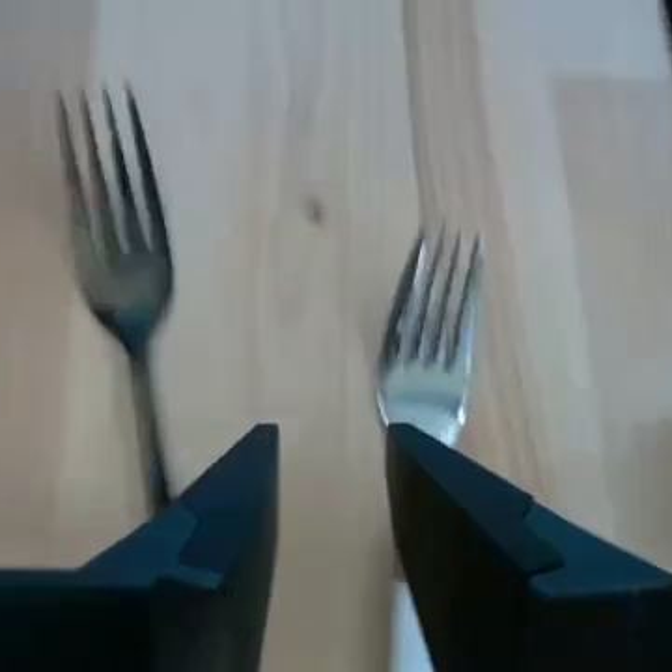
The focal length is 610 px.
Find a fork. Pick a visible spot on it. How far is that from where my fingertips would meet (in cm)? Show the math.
Where the fingertips would meet: at (330, 447), depth ≈ 11.0 cm
Fork: at (116, 239), depth ≈ 15.7 cm
Forward = object depth - fingertip depth = 15.7 - 11.0 = 4.7 cm
Right of the fingertips ≈ -5.1 cm
Down from the fingertips ≈ -4.6 cm
Total distance = √(forward² + right² + down²) = √(4.7² + (-5.1)² + (-4.6)²) = 8.3 cm
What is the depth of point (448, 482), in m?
0.080
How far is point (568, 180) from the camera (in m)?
0.178
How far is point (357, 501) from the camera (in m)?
0.148
